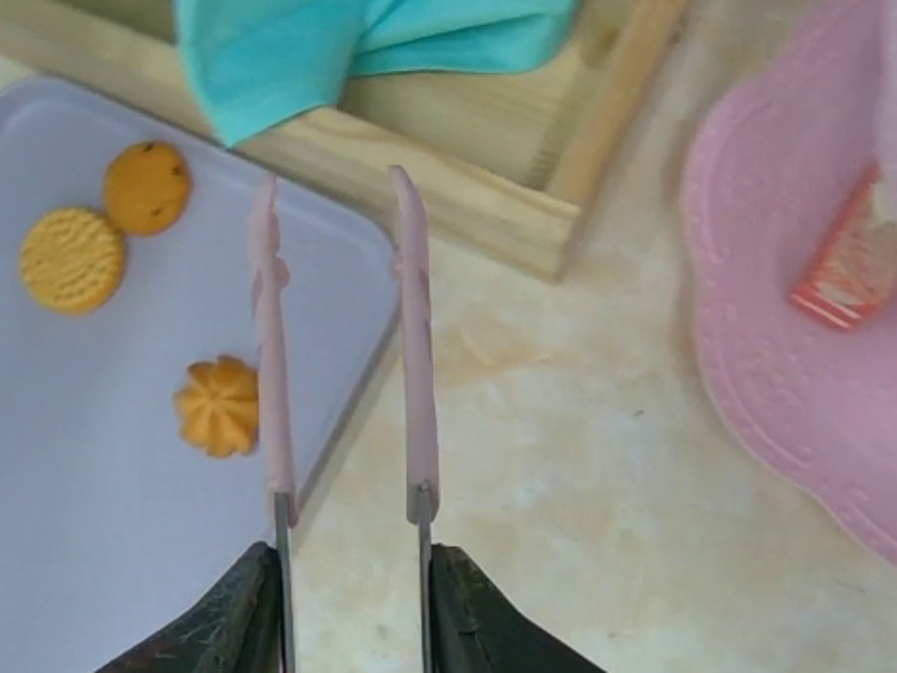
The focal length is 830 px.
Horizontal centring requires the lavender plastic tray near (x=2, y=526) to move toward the right.
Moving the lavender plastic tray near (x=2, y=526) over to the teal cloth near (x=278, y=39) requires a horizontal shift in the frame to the right.
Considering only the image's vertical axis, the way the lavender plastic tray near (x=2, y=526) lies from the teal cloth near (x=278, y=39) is down.
